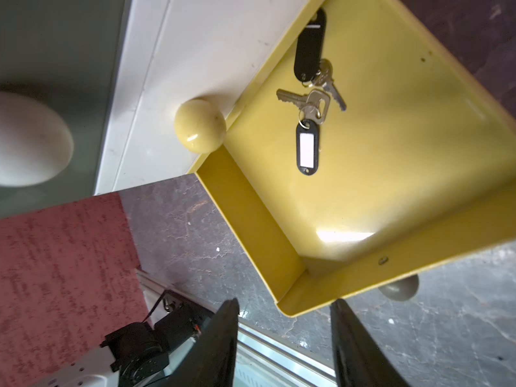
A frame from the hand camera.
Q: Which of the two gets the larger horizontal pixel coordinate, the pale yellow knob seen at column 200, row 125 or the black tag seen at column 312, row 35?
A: The black tag.
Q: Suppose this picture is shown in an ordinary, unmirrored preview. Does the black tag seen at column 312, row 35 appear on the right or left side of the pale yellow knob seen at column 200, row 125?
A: Right.
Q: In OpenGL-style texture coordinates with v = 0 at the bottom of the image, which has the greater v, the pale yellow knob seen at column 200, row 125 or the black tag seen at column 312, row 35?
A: The black tag.
